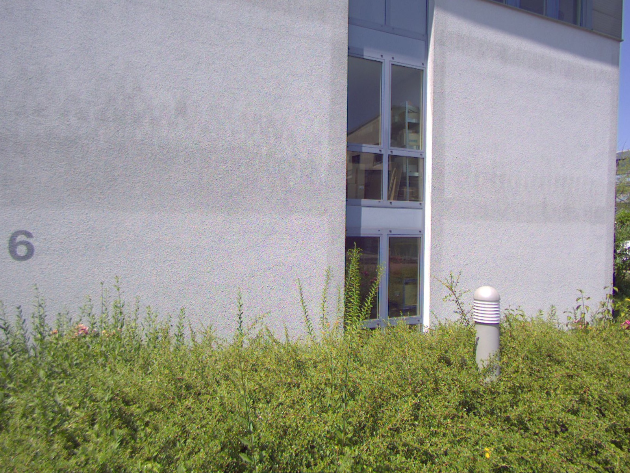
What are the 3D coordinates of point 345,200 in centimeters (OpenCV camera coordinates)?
(57, -63, 717)

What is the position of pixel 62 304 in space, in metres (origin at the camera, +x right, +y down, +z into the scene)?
(-3.52, 0.91, 5.22)

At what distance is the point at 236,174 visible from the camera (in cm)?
619

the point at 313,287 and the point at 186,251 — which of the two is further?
the point at 313,287

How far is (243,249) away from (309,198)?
1420 mm

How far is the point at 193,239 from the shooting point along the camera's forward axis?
5934 mm

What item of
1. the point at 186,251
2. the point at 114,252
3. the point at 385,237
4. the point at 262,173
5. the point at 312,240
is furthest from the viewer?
the point at 385,237

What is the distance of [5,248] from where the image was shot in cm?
493

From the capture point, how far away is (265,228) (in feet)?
21.0

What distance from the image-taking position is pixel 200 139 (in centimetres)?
591

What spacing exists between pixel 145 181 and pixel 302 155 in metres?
2.58

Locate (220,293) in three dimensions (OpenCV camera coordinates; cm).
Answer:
(-152, 87, 613)

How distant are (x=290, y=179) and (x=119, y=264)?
9.74 ft

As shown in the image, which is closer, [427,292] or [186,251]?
[186,251]

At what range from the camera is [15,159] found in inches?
195

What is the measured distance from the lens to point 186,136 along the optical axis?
19.1 ft

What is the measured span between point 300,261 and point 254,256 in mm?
804

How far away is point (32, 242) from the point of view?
16.5ft

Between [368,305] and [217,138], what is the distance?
550 centimetres

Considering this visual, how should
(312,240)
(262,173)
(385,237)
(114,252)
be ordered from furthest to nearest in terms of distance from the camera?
(385,237) > (312,240) > (262,173) > (114,252)

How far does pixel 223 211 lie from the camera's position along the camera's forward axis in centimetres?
608

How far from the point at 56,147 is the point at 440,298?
711 centimetres

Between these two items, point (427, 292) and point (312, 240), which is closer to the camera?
point (312, 240)
